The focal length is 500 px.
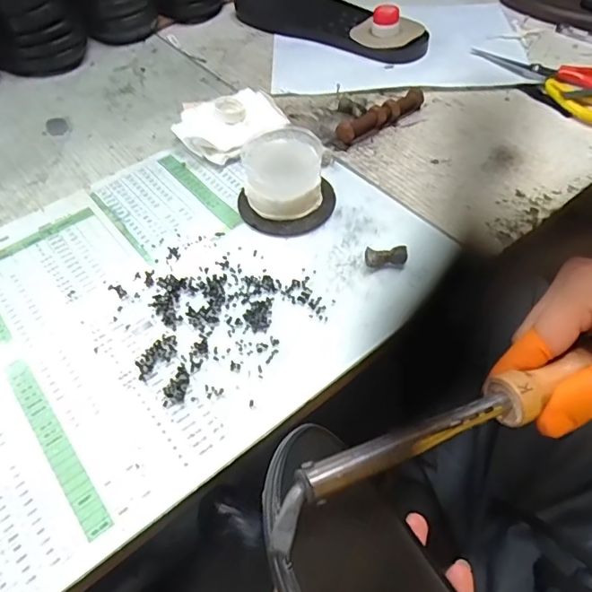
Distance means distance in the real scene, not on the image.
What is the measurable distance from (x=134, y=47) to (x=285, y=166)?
1.120ft

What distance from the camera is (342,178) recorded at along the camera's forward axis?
0.452 m

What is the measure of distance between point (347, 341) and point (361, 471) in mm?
124

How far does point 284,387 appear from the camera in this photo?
1.083 feet

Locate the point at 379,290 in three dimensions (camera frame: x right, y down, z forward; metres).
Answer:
(0.063, -0.004, 0.378)

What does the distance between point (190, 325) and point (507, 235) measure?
0.886 ft

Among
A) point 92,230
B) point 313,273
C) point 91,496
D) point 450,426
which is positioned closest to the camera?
point 450,426

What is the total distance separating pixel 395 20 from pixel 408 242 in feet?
1.093

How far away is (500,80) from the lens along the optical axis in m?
0.555

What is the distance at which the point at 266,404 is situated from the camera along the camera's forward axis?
0.323m

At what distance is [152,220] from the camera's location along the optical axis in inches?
17.13

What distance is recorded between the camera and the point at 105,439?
31.3 centimetres

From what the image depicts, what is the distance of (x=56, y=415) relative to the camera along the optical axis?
0.326 metres

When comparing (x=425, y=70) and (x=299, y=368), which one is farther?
(x=425, y=70)

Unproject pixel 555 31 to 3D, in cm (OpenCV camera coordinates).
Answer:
(31.6, -32.2, 61.0)

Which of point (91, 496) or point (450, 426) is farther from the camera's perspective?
point (91, 496)

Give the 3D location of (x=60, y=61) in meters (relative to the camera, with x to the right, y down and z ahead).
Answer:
(-0.277, -0.276, 0.590)

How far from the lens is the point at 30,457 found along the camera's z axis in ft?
1.013

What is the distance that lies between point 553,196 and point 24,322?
1.473ft

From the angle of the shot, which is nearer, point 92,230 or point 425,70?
point 92,230

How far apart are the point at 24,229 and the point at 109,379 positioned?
0.593 ft

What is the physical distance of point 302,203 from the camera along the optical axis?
410mm

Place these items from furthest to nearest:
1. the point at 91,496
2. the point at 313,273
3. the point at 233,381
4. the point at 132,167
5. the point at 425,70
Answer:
the point at 425,70, the point at 132,167, the point at 313,273, the point at 233,381, the point at 91,496
